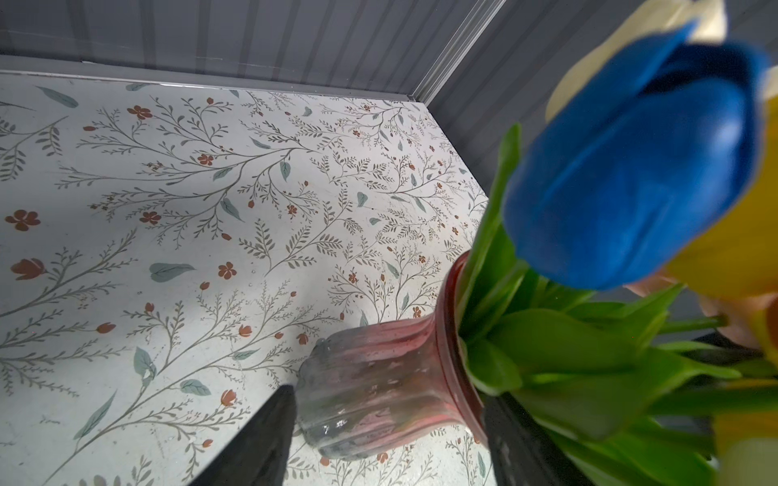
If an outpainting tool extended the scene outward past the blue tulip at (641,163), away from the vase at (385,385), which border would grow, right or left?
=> Right
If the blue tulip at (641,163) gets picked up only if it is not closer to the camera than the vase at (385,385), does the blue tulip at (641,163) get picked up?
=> No
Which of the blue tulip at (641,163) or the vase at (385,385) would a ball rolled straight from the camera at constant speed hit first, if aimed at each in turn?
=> The blue tulip
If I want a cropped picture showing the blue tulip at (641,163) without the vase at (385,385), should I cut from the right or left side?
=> Left
